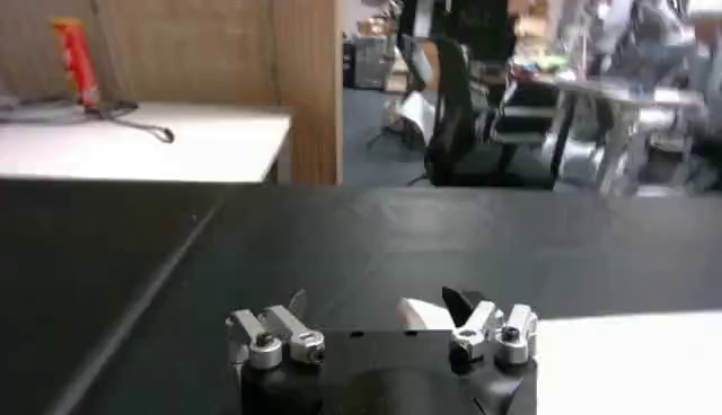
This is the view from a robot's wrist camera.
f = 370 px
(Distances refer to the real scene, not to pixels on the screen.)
Q1. Next, the distance between point 538,116 and point 405,227. No need to be exact. Answer in a sentence.
A1. I'd say 365 centimetres.

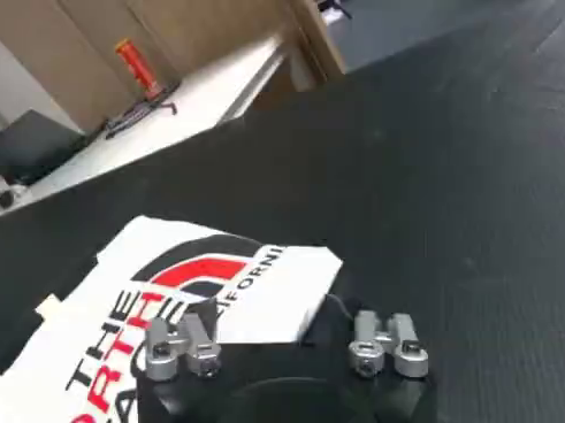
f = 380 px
Q2. Next, the distance between point 253,74 and point 252,248. No need to be exact. Answer in a sentence.
A2. I'd say 68 centimetres.

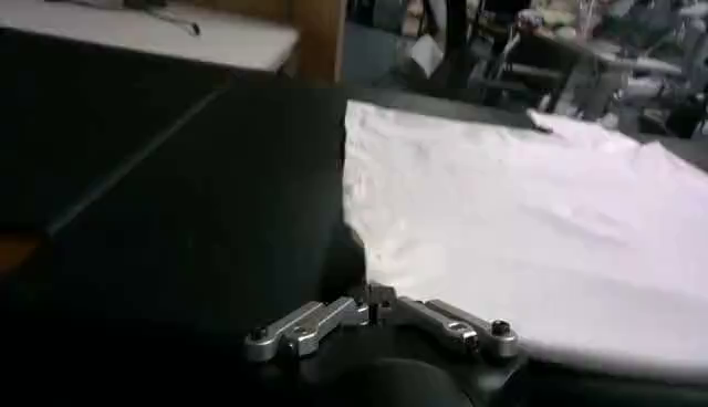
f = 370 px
Q3. Next, the distance between point 374,226 and the T-shirt near 532,209. No need to be exact. Answer in a sentence.
A3. I'd say 20 centimetres.

